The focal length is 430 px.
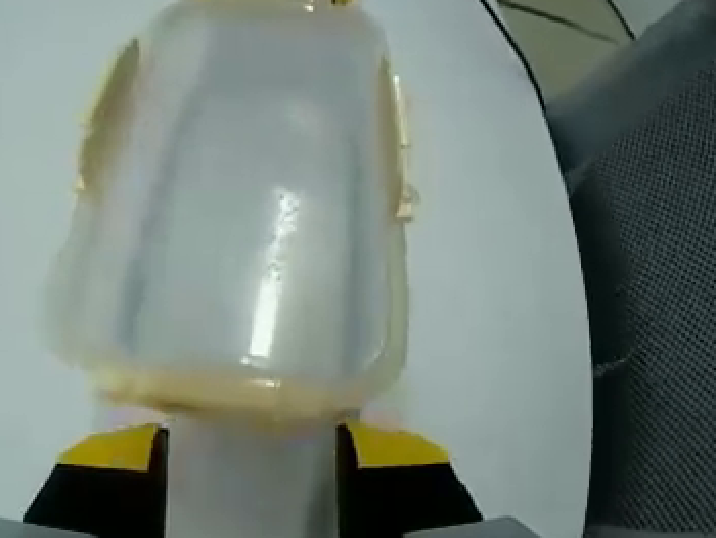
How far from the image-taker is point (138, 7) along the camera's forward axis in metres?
0.258

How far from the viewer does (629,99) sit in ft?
0.763

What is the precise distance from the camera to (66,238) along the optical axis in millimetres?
182

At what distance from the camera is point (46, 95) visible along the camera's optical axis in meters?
0.214

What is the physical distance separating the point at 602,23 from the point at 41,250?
2641 millimetres

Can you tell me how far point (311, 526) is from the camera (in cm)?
16.0

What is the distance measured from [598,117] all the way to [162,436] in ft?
1.006

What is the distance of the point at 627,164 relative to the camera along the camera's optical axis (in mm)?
245

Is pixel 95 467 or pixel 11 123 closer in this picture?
pixel 95 467

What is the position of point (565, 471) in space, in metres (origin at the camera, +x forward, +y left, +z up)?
(0.187, -0.111, -0.104)

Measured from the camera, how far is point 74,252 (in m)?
0.174

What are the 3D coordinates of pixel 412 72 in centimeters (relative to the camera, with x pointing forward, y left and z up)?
(27.0, -4.1, 12.9)

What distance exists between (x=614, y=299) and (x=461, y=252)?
0.120m

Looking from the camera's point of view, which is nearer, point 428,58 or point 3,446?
point 3,446

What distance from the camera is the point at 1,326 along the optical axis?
0.160m

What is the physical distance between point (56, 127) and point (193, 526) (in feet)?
0.768

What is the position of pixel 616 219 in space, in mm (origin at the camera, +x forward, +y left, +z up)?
(253, -176, 27)

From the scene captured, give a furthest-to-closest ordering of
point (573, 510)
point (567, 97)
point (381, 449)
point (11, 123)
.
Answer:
point (567, 97) → point (11, 123) → point (573, 510) → point (381, 449)

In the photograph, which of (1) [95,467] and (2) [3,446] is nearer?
(1) [95,467]

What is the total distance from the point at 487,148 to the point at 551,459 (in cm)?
18.2

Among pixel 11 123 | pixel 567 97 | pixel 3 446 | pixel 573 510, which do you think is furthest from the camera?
pixel 567 97

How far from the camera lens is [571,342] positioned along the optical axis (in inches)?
8.46

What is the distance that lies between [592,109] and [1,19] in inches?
19.26
